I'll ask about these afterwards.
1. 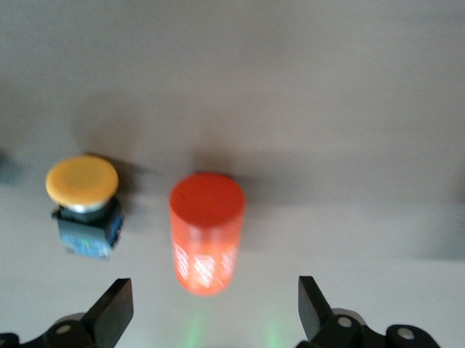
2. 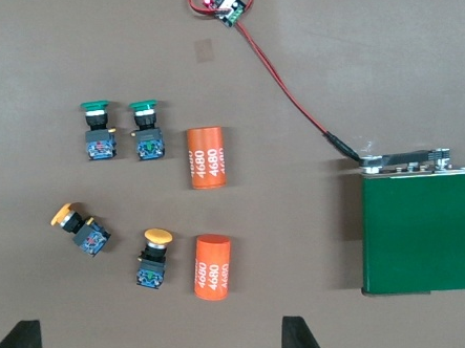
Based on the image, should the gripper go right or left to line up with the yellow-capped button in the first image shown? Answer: left
